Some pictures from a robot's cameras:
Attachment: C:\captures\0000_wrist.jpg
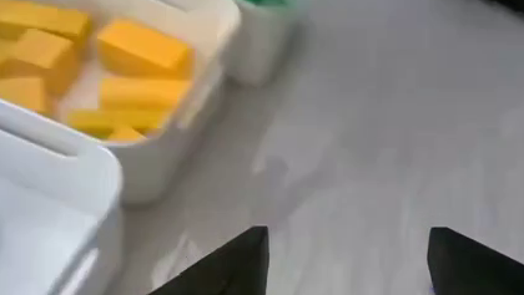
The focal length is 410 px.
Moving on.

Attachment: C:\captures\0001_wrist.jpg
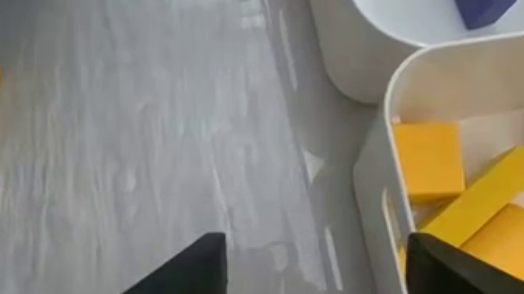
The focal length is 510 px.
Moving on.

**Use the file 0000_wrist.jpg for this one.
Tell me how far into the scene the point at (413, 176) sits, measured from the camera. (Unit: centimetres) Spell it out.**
thirty-one centimetres

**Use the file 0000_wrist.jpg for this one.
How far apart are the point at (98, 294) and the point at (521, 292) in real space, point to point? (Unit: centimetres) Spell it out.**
twenty-two centimetres

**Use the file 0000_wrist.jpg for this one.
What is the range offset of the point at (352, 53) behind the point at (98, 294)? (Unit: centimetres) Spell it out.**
sixteen centimetres

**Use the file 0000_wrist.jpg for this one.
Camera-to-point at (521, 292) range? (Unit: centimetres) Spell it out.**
six centimetres

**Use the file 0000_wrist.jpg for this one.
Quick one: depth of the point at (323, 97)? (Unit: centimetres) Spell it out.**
thirty-five centimetres

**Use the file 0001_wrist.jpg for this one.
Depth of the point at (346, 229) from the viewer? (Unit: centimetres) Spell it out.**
twenty-three centimetres

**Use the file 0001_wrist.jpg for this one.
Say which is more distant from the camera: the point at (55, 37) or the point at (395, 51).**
the point at (55, 37)

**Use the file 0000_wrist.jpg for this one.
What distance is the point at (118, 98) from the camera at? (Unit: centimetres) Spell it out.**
twenty-eight centimetres

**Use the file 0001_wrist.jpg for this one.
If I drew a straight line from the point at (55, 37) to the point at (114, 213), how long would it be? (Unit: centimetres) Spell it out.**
nine centimetres

